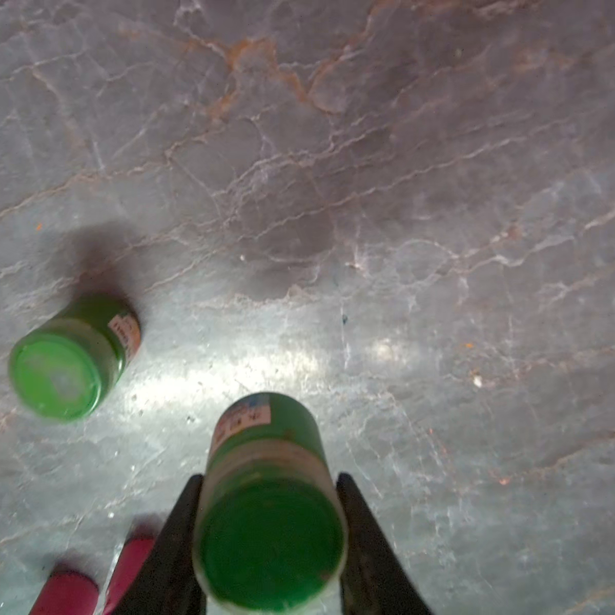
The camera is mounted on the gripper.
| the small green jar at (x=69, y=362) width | 3.1 cm. |
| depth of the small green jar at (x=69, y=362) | 11.5 cm. |
